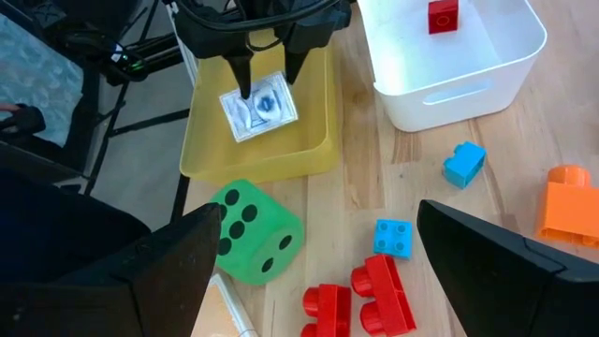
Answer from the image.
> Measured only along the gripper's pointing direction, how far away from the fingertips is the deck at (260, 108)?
11.9 in
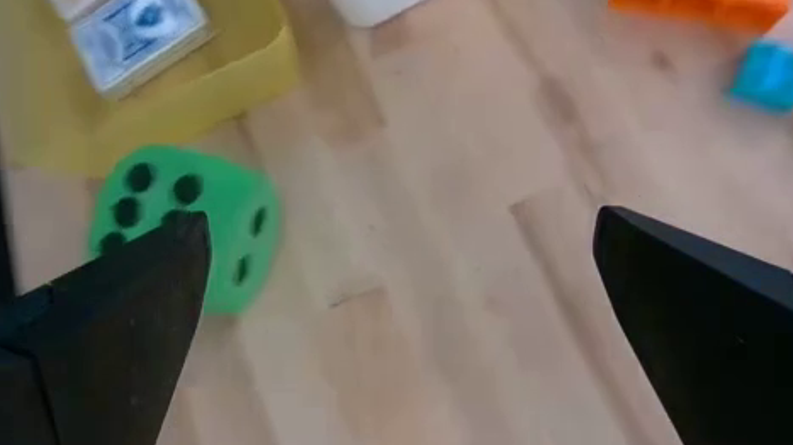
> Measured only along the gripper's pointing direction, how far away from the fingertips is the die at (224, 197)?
6.5 in
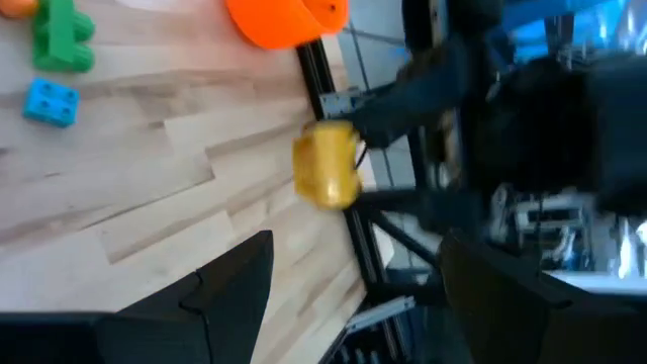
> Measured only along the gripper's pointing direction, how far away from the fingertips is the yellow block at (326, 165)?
2.0 in
